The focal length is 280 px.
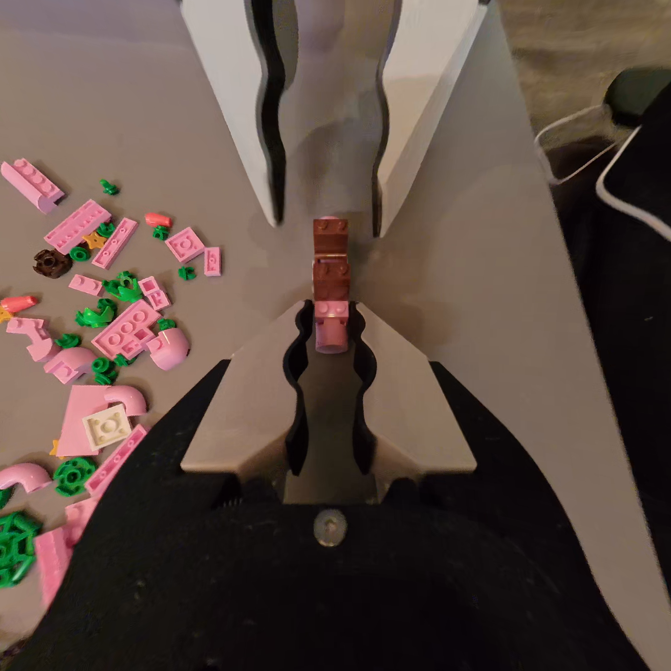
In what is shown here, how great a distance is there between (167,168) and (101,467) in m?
0.169

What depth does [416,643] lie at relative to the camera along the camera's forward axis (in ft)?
0.126

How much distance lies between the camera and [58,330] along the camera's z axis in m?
0.146

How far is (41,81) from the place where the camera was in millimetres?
184

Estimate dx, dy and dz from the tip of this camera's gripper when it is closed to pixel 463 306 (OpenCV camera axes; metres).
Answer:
(0.074, -0.003, 0.011)

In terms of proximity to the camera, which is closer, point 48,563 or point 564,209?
point 48,563

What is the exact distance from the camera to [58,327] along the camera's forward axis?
0.147m

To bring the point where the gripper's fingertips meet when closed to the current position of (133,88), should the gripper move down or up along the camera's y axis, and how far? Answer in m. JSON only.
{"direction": "up", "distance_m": 0.149}

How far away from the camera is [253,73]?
0.083 metres

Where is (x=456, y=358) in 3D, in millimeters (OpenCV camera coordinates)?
(67, 13, 156)

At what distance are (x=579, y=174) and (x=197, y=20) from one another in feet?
1.053

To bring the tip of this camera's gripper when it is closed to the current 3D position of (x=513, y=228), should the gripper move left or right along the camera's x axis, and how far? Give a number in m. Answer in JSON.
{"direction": "right", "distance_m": 0.112}

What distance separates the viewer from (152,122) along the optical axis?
0.181 metres

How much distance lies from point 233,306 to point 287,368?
0.080m

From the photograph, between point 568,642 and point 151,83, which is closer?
point 568,642

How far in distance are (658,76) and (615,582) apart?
46.9cm

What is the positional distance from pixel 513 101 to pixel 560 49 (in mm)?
1736

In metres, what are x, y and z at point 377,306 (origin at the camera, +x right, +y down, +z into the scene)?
(0.024, -0.016, 0.161)

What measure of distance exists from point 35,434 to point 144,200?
0.135 m

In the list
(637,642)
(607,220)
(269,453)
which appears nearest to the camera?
(269,453)

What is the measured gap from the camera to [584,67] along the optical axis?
122.3 centimetres

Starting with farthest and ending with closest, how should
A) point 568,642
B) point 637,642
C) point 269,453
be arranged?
point 637,642 → point 269,453 → point 568,642

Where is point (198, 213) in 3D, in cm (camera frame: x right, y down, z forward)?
(-8.2, -7.3, 16.8)

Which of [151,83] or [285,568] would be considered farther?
[151,83]

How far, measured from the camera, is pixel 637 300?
0.161 meters

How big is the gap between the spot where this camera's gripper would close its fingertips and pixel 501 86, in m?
0.212

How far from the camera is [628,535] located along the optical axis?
0.139 m
